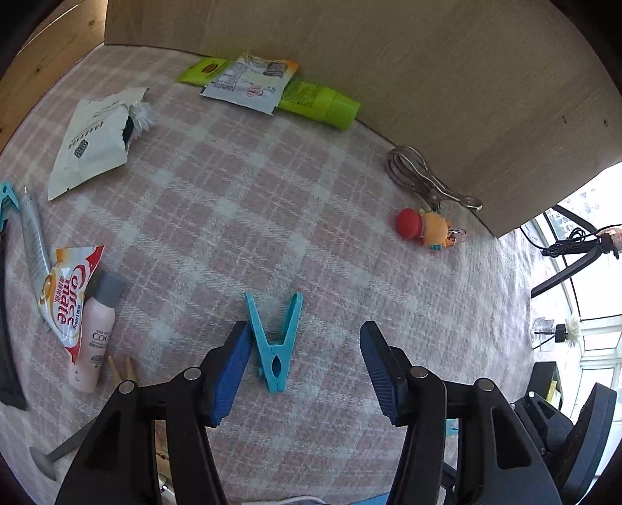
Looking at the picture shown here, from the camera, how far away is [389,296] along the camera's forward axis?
0.510ft

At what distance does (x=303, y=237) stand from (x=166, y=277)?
83mm

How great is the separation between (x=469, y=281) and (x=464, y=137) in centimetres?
13.2

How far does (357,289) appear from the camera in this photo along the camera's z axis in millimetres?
148

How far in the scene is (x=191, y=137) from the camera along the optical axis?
0.130 m

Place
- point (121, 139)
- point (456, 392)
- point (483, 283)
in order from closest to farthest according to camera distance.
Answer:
1. point (456, 392)
2. point (121, 139)
3. point (483, 283)

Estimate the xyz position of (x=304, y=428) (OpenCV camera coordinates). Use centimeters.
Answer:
(-0.2, 10.1, 12.2)

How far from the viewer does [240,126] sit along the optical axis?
143mm

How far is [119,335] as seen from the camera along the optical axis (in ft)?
0.322

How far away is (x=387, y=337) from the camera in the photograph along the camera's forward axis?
0.149 metres

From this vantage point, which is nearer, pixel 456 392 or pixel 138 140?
pixel 456 392

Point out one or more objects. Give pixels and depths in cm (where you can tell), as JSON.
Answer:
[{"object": "pink tube", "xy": [91, 346]}, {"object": "checked cloth", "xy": [311, 218], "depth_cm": 14.7}]

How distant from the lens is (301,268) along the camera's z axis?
139mm

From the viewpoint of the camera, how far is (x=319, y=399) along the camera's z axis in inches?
5.04

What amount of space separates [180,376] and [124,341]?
63mm

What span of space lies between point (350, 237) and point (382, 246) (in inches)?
1.01

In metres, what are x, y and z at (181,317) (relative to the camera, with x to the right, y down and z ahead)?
(-0.067, 0.029, 0.113)

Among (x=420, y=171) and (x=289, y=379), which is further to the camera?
(x=420, y=171)
